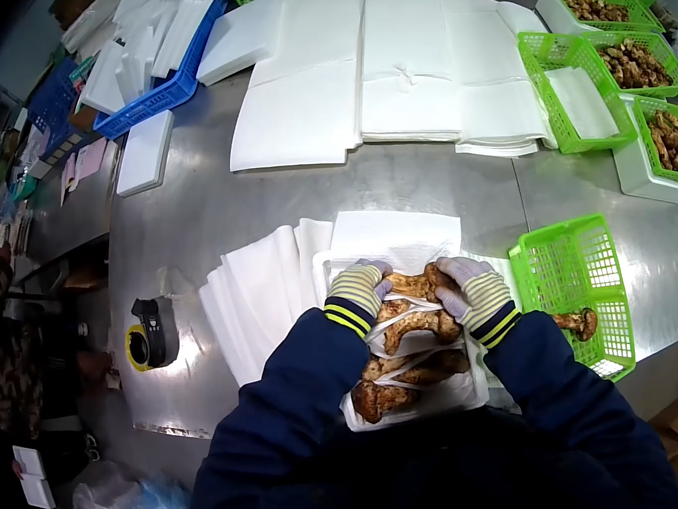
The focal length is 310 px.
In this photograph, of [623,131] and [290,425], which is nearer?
[290,425]

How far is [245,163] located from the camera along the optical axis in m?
0.639

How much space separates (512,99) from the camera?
0.513 m

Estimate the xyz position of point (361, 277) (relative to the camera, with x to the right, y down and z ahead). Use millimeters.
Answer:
(29, 30, 394)

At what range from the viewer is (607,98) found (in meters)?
0.453

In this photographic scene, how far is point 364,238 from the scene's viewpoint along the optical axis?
0.469 meters

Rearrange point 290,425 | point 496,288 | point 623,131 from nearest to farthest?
1. point 290,425
2. point 496,288
3. point 623,131

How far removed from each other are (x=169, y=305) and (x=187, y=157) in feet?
1.199

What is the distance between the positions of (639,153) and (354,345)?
84.2cm

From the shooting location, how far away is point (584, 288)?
49.1cm

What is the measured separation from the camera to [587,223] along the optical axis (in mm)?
436

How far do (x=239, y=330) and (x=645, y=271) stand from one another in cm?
94.8

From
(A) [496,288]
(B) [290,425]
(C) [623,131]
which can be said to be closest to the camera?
(B) [290,425]

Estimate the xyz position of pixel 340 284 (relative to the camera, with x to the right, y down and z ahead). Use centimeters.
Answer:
(0.2, 3.8, 39.5)

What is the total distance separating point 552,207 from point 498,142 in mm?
191

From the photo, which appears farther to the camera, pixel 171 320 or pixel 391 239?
pixel 171 320

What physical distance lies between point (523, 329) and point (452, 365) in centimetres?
12.6

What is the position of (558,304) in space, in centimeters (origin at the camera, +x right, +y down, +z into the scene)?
(44.5, 10.0, 50.1)

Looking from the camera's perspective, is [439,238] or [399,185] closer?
[439,238]

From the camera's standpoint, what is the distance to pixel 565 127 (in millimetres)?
484

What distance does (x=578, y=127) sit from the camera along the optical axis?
1.749 feet

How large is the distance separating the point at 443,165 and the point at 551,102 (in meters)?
0.310

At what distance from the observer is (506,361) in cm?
31.2
